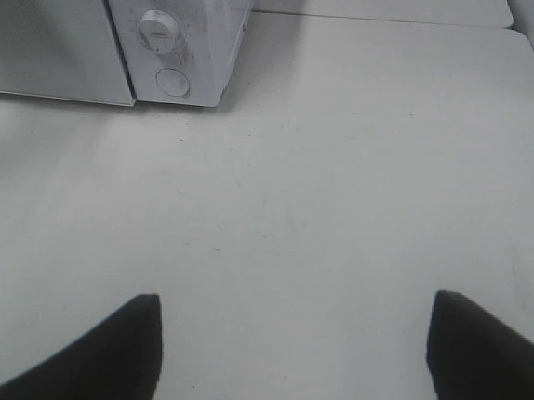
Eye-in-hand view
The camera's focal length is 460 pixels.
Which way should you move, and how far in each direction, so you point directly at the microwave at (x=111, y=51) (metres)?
Slide 0.181m to the left and 0.048m up.
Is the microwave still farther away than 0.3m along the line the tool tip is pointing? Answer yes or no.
yes
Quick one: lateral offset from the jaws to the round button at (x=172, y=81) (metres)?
Roughly 0.124m to the left.
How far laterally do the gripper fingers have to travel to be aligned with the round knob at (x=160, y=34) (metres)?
For the round knob at (x=160, y=34): 0.120m to the left.
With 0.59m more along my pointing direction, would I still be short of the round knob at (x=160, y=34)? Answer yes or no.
no
